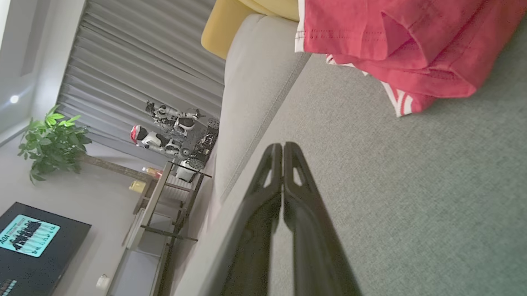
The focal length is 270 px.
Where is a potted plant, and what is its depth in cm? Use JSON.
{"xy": [53, 141], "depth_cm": 295.6}
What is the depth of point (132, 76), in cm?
367.3
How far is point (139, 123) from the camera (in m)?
3.918
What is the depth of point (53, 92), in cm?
354.0
